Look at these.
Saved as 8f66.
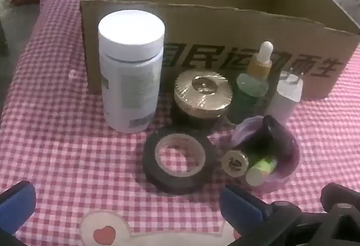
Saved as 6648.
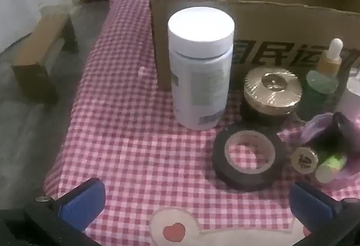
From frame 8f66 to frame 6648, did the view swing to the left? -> Yes.
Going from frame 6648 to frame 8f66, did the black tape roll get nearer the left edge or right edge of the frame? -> Left edge.
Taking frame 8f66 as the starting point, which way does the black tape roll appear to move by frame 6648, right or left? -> Right.
